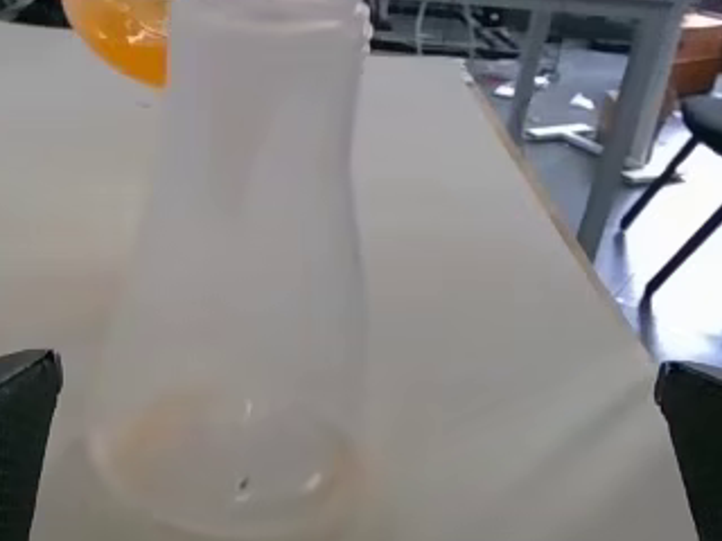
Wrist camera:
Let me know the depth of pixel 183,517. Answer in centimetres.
approx. 22.3cm

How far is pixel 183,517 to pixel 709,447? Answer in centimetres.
approx. 16.0cm

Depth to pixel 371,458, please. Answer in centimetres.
approx. 25.8cm

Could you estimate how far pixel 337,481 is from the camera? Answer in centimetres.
approx. 24.6cm

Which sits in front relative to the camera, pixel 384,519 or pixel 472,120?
pixel 384,519

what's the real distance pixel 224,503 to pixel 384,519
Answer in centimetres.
approx. 4.3cm

